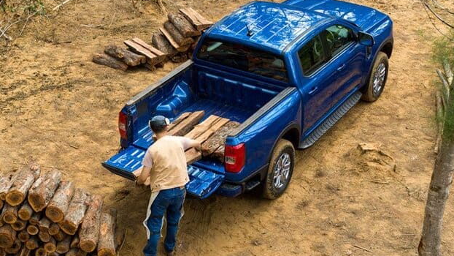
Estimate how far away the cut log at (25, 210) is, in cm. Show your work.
Opposite edges: (30, 206), (19, 219)
Physical size ≈ 17.2 cm
Apparent size = sqrt((30 - 19)^2 + (219 - 206)^2) = 17 px
Focal length ≈ 650 px
Distance from the camera = focal length * physical size / apparent size = 650 * 17.2 / 17 = 657.6 cm
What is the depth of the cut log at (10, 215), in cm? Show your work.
Opposite edges: (7, 204), (7, 223)
Physical size ≈ 20.3 cm
Apparent size = 223 - 204 = 19 px
Distance from the camera = focal length * physical size / apparent size = 650 * 20.3 / 19 = 694.5 cm
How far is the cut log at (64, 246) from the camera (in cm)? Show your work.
Opposite edges: (66, 235), (66, 252)
Physical size ≈ 18.5 cm
Apparent size = 252 - 235 = 17 px
Distance from the camera = focal length * physical size / apparent size = 650 * 18.5 / 17 = 707.4 cm
